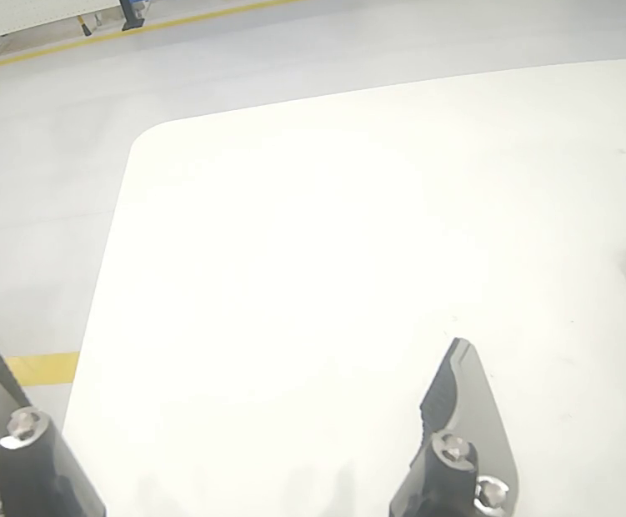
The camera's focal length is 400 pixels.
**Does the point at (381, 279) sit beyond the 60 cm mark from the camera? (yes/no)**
No

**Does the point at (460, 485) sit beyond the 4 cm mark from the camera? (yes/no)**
Yes

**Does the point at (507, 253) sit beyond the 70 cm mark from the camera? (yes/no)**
No

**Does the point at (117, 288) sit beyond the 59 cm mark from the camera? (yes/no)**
No

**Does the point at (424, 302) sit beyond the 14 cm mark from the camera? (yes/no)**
Yes

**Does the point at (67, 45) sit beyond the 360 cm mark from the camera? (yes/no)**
No

